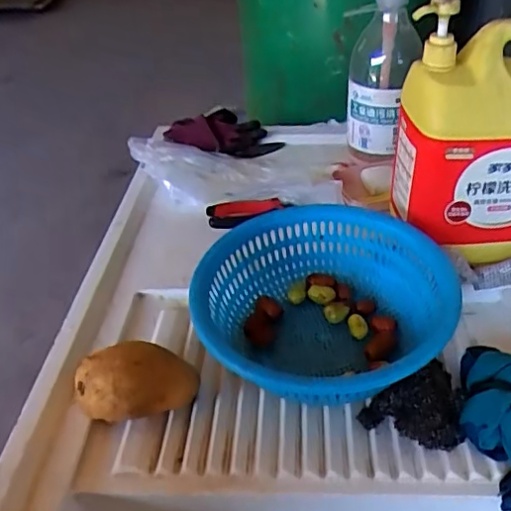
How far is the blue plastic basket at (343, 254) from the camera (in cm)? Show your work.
Endpoints: (189, 304), (461, 304)
Physical span ~ 28.2 cm
Span in the image = 461 - 189 = 272 px
Focal length ~ 570 px
Distance = focal length * physical span / span in the image = 570 * 28.2 / 272 = 59.1 cm
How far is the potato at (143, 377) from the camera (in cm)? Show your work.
Endpoints: (74, 397), (198, 372)
Physical span ~ 11.9 cm
Span in the image = sqrt((198 - 74)**2 + (397 - 372)**2) = 126 px
Distance = focal length * physical span / span in the image = 570 * 11.9 / 126 = 53.8 cm
